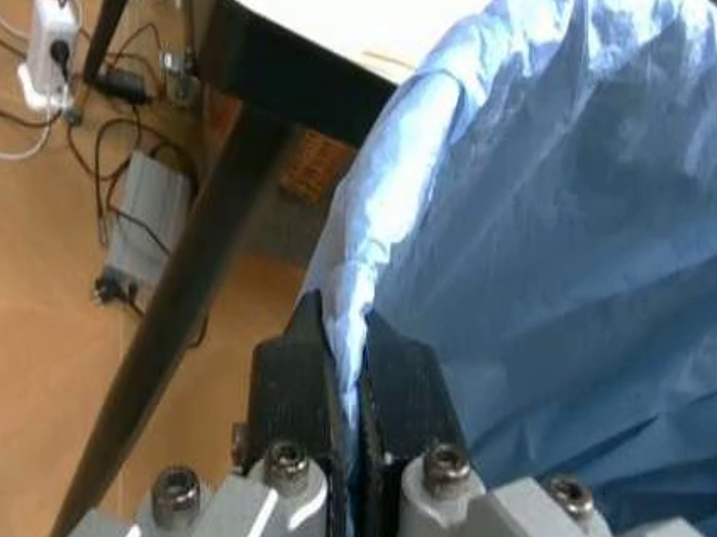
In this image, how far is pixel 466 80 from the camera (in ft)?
0.446

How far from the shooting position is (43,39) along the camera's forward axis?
102.8cm

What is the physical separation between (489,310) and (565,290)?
0.092 ft

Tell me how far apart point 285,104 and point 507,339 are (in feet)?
0.479

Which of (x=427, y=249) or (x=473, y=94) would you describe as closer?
(x=473, y=94)

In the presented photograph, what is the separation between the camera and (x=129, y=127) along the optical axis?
1.212 metres

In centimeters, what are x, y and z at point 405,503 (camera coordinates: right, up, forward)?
(0.7, -2.8, 8.5)

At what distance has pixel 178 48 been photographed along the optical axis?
1413mm

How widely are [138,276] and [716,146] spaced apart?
0.968 meters

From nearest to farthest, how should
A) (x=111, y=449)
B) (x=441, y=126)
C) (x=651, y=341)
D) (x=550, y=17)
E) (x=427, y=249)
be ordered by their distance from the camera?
1. (x=441, y=126)
2. (x=550, y=17)
3. (x=427, y=249)
4. (x=651, y=341)
5. (x=111, y=449)

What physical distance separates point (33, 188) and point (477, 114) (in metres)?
1.077

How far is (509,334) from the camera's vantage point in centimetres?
22.3

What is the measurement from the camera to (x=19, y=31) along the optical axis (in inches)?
45.29

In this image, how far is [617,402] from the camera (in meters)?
0.228

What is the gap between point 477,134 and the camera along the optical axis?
0.524 feet

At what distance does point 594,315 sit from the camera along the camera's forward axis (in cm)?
21.9

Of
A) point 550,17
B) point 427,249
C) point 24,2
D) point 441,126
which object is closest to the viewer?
point 441,126

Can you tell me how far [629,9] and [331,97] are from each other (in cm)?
15.7

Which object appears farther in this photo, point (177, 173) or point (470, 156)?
point (177, 173)

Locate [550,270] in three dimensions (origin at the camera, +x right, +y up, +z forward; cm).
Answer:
(6.9, -0.1, 21.0)

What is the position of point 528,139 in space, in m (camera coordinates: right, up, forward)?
(0.050, 0.029, 0.175)

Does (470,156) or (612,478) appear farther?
(612,478)

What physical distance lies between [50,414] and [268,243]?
0.567 m
